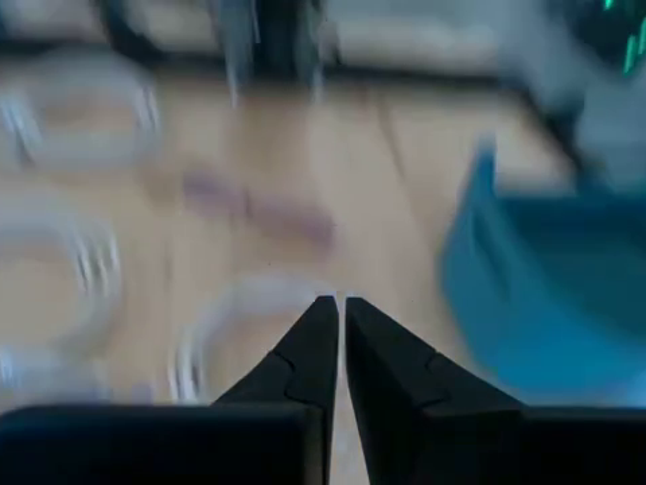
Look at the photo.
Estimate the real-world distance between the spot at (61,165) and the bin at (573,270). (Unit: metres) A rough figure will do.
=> 0.52m.
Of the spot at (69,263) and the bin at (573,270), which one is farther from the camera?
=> The bin at (573,270).
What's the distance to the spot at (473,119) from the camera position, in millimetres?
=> 614mm.
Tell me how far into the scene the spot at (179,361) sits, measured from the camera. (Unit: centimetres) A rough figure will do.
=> 31cm.
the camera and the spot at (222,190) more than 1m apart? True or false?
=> False.
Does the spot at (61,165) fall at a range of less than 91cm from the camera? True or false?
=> True.
